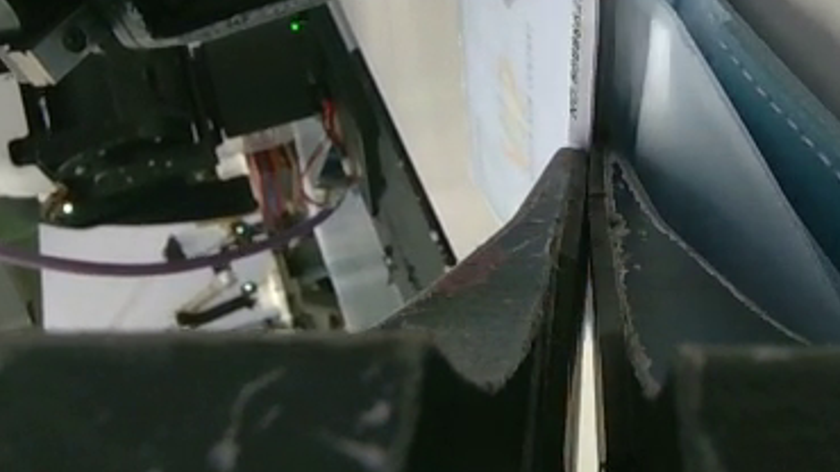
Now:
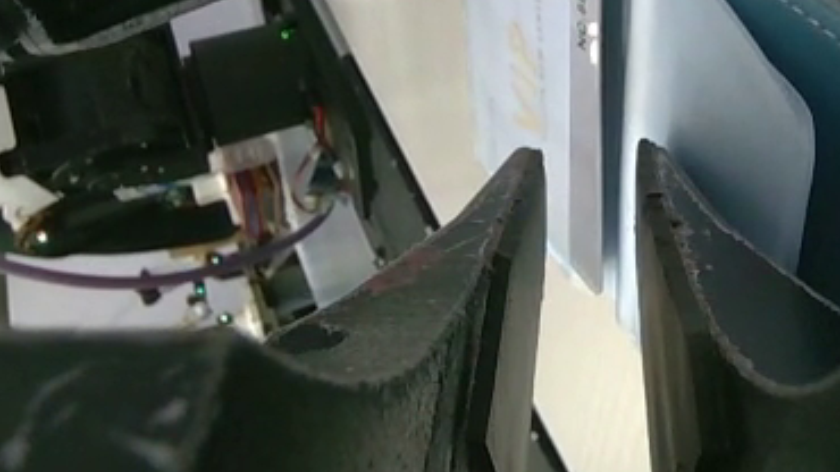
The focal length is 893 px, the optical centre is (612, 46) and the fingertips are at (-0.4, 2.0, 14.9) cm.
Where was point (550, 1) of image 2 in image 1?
[542, 54]
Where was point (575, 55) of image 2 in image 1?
[569, 120]
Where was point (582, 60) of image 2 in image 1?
[574, 126]
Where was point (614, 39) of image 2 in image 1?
[604, 120]
